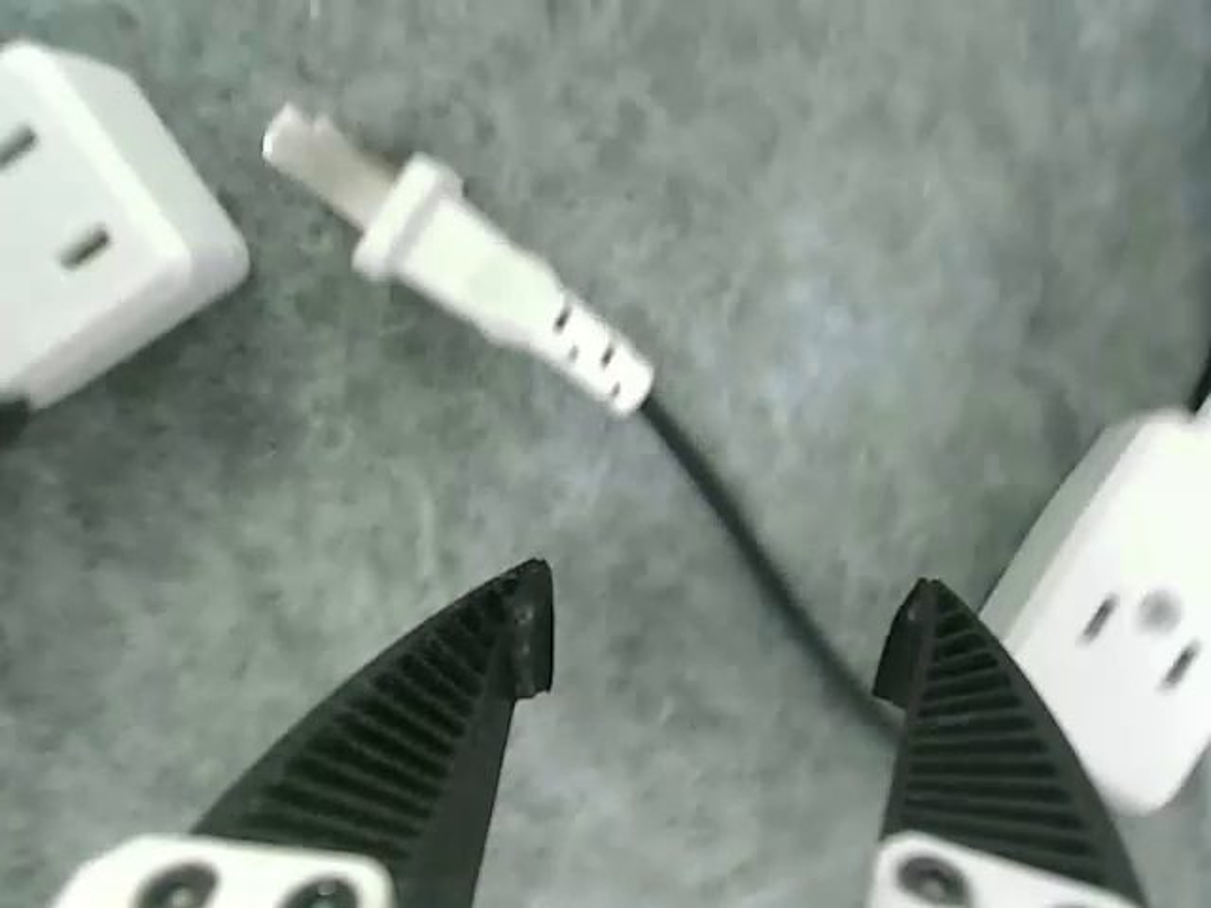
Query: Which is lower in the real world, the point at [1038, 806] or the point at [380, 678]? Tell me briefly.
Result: It's the point at [380, 678].
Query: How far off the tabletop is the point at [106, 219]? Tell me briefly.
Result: Its height is 0.021 meters.
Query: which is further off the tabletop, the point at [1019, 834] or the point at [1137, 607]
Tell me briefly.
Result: It's the point at [1019, 834].
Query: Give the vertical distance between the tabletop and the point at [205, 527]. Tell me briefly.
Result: Its height is 0.000 meters.
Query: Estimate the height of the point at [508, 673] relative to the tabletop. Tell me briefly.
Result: Its height is 0.022 meters.
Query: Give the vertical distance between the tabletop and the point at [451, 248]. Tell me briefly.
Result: Its height is 0.018 meters.
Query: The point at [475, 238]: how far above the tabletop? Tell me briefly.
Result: Its height is 0.017 meters.
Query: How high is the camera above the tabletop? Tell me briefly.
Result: The camera is at 0.124 meters.
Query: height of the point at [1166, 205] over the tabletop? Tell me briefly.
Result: Its height is 0.000 meters.
